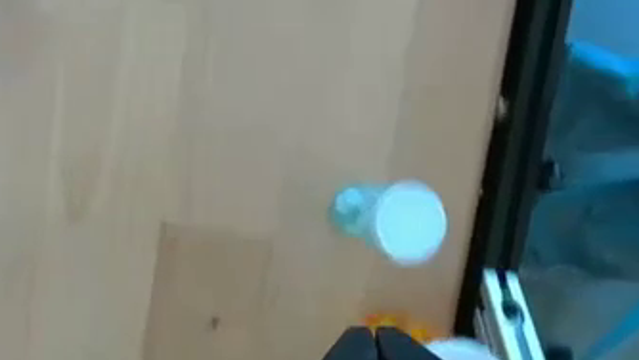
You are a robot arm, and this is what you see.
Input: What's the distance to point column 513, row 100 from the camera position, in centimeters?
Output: 30.1 centimeters
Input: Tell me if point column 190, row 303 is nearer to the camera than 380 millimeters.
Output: yes
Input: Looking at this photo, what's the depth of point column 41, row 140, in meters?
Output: 0.240 meters
